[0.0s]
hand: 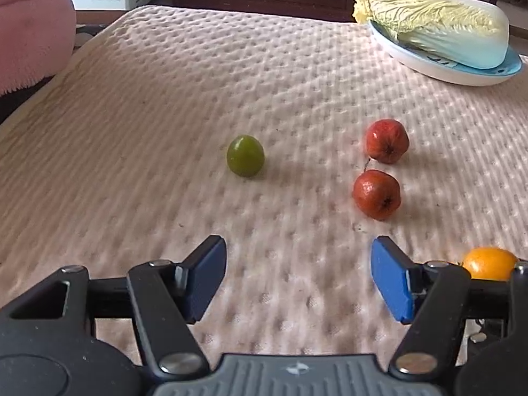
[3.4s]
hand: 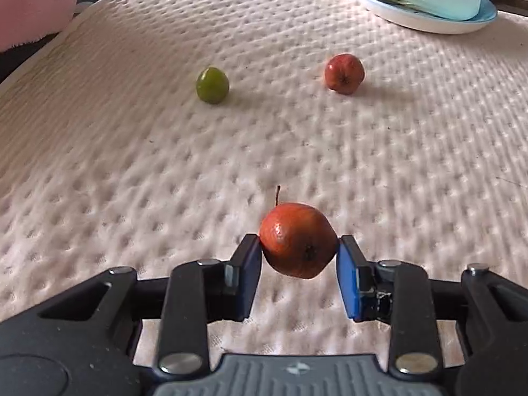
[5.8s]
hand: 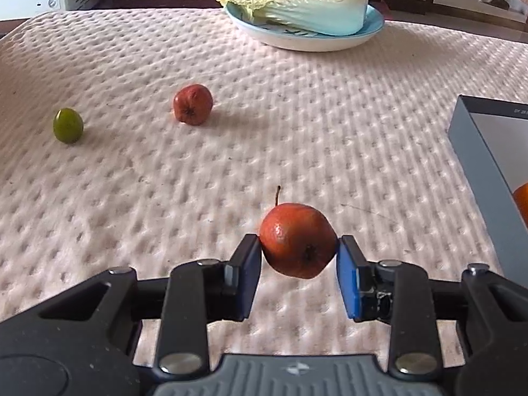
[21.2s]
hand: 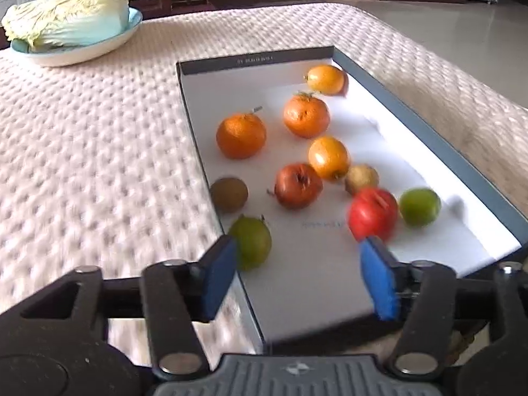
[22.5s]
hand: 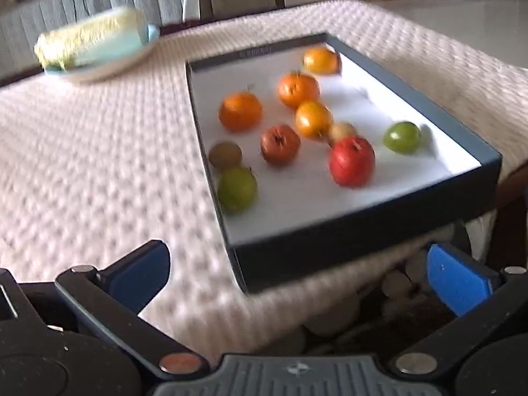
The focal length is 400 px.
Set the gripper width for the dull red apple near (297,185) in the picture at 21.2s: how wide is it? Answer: 3.1 centimeters
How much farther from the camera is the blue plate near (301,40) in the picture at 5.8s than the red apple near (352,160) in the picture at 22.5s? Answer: 16.2 centimeters
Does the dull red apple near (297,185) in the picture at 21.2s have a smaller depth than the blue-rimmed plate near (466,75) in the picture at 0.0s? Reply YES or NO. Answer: YES
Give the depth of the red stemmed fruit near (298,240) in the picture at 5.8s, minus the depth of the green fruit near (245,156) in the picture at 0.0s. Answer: -12.5 centimeters
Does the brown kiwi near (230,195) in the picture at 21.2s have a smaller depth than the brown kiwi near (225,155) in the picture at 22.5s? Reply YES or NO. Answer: YES
